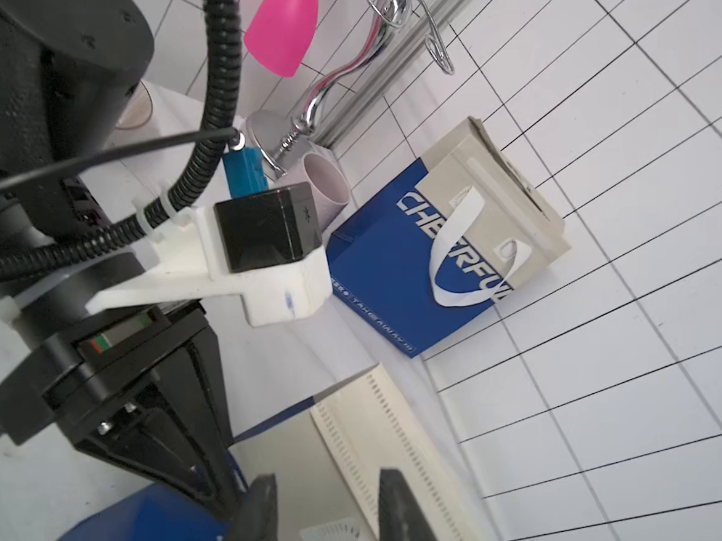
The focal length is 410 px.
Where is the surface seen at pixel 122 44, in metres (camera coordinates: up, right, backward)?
(0.083, -0.094, -0.153)

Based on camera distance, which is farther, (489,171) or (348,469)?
(489,171)

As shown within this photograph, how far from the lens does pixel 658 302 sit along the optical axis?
0.542 meters

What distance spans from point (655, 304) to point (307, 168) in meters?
0.478

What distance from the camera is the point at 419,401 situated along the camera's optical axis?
2.113 ft

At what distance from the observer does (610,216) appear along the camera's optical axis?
1.897 feet

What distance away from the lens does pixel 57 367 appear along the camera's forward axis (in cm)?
14.5

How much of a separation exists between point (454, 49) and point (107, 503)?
768mm

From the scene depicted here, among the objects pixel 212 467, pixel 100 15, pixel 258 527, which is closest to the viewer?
pixel 258 527

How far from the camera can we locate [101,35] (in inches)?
5.73

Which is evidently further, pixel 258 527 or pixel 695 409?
pixel 695 409

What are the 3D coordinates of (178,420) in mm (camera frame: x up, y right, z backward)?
(-63, -83, -181)

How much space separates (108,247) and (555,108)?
2.124ft

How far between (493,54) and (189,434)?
27.92 inches

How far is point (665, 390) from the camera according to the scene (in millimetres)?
534

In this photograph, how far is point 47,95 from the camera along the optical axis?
0.446ft

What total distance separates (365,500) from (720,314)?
0.531 meters

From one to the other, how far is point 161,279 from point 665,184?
60.3 cm

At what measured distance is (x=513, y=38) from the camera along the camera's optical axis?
0.672 m

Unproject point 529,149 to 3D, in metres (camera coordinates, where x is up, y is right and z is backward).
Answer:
(0.172, 0.250, -0.646)

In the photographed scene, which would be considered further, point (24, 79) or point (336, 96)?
point (336, 96)

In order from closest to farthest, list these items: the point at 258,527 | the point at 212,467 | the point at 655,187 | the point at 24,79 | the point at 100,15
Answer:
the point at 258,527 < the point at 24,79 < the point at 100,15 < the point at 212,467 < the point at 655,187

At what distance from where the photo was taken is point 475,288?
0.571m
